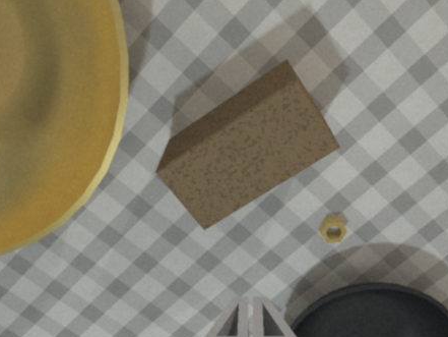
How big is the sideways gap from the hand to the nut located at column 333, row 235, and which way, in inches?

1.8in right or so.

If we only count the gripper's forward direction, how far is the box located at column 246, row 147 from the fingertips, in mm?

It's 99mm.

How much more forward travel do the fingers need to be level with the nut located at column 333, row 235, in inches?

5.6in ahead.

